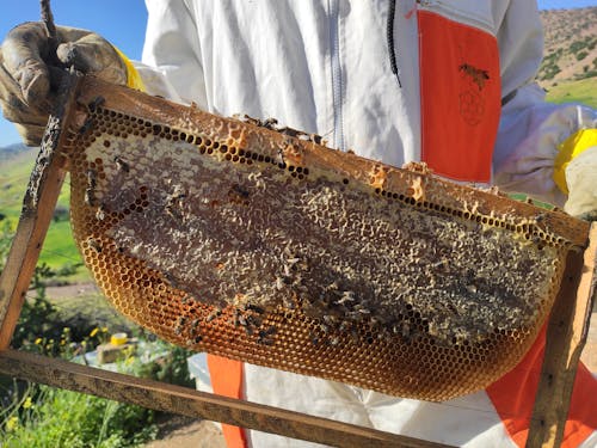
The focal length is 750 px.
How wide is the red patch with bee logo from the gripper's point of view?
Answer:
Somewhere near 0.089 m.
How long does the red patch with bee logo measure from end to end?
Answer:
My estimate is 0.180 m.
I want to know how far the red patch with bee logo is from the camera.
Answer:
About 0.839 m from the camera.
